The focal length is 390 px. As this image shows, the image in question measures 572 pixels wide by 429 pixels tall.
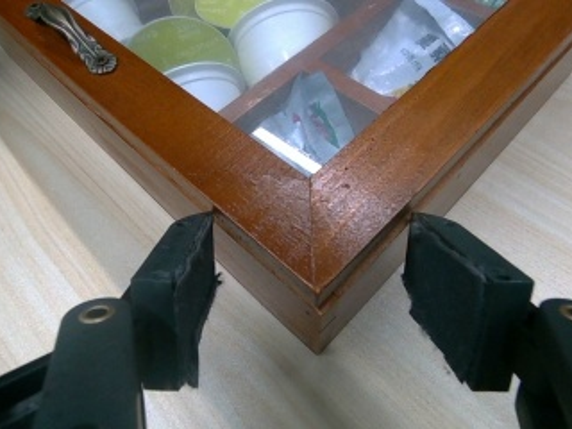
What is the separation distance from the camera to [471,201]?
0.165 m

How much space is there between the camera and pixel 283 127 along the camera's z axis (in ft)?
0.400

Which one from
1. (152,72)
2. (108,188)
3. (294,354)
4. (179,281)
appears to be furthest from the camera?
(108,188)

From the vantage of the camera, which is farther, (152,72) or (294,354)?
(294,354)

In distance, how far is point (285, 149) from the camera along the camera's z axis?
4.57 inches

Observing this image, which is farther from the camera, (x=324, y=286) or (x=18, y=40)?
(x=18, y=40)

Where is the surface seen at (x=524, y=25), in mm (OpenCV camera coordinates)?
(68, -54, 111)

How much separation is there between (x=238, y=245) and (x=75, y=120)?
0.149 m

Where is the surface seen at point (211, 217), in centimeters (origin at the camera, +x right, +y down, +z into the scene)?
(-1.7, 0.1, 9.1)

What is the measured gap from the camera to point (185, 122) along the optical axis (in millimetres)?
105

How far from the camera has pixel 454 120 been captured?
9.3 cm

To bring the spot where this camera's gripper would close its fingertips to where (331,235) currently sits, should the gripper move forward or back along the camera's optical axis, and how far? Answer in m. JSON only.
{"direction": "back", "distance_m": 0.032}

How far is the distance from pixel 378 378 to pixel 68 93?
0.158 metres

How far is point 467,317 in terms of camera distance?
2.87 inches

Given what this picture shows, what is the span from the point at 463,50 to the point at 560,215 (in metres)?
0.096

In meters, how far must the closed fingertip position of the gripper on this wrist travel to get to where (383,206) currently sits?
0.035

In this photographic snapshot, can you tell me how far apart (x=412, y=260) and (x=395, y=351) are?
0.195 feet

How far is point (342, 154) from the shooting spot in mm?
89

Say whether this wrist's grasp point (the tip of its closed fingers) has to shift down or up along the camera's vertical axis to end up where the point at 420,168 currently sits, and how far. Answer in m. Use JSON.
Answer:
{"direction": "up", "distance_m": 0.019}

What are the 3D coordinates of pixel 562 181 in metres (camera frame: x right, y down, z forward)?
(0.118, -0.014, 0.168)

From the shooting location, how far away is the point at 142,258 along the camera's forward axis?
0.524 feet

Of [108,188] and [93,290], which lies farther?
[108,188]

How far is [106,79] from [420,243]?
0.108 m

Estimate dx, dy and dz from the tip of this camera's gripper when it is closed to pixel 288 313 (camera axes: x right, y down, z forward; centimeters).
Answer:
(-0.5, 2.3, 0.9)

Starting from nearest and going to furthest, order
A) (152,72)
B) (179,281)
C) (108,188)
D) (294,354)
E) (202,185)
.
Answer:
(179,281), (202,185), (152,72), (294,354), (108,188)

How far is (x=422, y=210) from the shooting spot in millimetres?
95

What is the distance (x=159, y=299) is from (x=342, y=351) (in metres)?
0.089
